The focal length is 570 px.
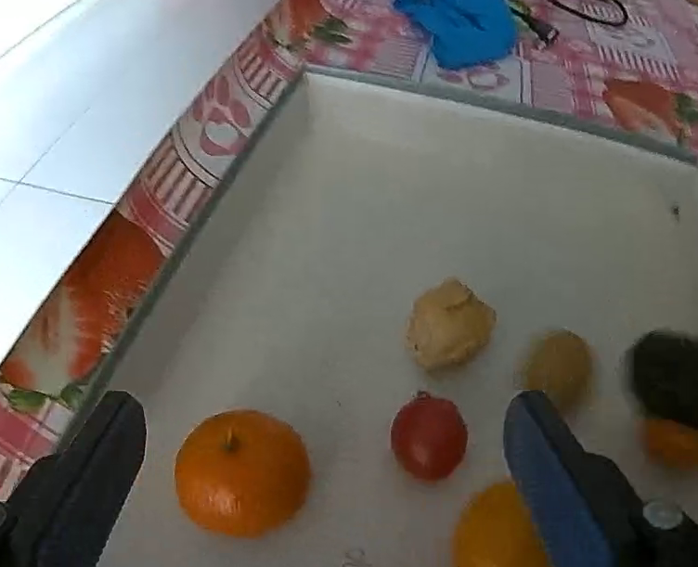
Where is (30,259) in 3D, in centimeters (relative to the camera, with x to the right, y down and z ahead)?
(-60.9, -4.0, 97.1)

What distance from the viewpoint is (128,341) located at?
16.7 cm

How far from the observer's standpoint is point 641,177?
0.833ft

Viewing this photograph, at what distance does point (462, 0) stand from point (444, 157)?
17.4 centimetres

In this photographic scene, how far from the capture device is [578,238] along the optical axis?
0.798 ft

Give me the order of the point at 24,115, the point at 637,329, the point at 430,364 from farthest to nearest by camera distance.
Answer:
the point at 24,115 > the point at 637,329 > the point at 430,364

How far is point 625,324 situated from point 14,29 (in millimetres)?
1781

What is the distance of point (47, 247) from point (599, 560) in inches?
43.98

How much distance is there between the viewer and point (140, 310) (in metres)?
0.172

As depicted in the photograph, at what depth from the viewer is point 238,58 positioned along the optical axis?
280mm

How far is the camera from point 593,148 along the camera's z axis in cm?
25.3

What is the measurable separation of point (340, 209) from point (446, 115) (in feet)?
0.238

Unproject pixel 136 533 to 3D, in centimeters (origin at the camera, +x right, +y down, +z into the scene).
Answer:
(-6.4, 7.8, 15.5)

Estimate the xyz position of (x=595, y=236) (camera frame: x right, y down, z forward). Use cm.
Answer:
(11.4, -2.1, 24.5)

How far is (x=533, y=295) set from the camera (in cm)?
22.1

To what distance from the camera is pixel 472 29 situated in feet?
1.160

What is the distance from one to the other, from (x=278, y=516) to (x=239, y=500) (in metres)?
0.013

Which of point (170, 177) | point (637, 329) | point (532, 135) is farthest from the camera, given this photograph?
point (532, 135)

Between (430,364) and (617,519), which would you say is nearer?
(617,519)

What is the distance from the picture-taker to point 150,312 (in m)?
0.176

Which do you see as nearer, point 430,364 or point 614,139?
point 430,364

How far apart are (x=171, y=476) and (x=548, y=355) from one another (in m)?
0.128

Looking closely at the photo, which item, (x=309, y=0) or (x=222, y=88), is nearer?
(x=222, y=88)
